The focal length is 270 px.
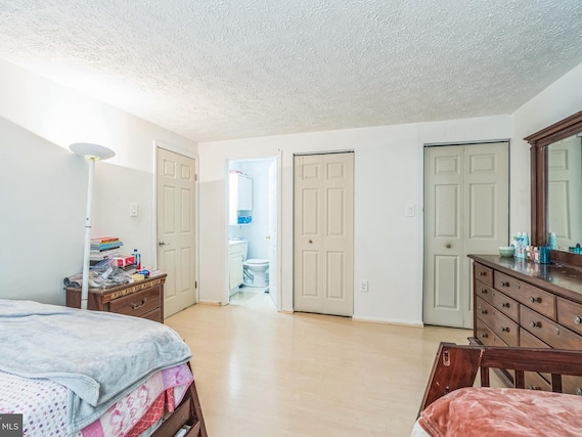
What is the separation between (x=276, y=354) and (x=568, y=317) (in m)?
1.92

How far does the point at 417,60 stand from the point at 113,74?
2.12 metres

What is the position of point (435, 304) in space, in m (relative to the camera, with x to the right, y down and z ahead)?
(1.61, 0.96, 3.08)

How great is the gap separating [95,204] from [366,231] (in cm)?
276

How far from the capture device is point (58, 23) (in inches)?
53.3

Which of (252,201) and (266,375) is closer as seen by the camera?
(266,375)

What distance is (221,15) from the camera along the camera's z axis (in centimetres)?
136

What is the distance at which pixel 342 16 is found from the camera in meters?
1.39

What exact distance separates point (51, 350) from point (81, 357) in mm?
164

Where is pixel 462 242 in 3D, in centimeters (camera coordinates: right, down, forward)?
(187, 26, 302)

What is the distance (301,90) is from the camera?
222cm

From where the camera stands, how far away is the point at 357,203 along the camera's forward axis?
322 centimetres

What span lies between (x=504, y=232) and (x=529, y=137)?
1.01 metres

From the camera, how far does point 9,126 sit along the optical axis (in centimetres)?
167

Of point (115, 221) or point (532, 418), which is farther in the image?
point (115, 221)

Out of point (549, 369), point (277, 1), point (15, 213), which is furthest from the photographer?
point (15, 213)

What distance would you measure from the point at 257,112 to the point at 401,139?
5.40 feet

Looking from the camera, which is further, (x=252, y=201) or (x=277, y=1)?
(x=252, y=201)

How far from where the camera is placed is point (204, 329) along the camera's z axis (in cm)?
286

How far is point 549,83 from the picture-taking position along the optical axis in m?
2.18

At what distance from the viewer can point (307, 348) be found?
2488mm

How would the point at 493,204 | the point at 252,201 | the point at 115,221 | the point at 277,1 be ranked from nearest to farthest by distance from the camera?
the point at 277,1 → the point at 115,221 → the point at 493,204 → the point at 252,201

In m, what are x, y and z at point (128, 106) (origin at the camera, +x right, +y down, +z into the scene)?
(-1.53, -1.04, 2.44)
